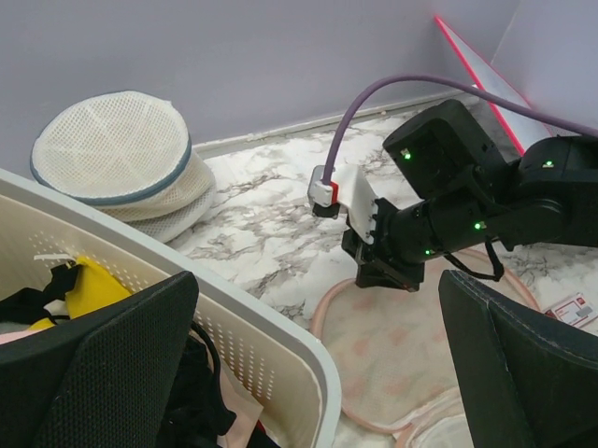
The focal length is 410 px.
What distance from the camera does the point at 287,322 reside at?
264 mm

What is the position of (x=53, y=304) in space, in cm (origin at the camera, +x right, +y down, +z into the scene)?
(-22.3, 7.4, 38.8)

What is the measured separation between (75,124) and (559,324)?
20.05 inches

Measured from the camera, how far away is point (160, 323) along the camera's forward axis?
0.120 metres

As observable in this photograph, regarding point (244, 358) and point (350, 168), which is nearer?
point (244, 358)

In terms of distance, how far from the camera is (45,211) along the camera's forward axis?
330 millimetres

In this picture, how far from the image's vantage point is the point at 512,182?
1.001 ft

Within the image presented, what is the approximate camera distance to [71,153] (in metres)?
0.456

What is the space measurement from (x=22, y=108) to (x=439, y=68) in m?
0.697

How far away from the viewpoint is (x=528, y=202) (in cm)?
28.0

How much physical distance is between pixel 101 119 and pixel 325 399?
0.405 meters

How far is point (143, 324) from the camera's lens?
0.362 feet

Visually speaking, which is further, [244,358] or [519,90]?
[519,90]

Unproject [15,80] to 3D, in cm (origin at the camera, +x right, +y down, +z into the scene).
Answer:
(-31.8, -16.2, 48.7)

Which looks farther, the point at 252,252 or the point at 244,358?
the point at 252,252

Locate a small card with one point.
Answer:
(573, 307)

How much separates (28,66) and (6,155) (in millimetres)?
128

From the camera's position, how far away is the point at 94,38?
0.490 m
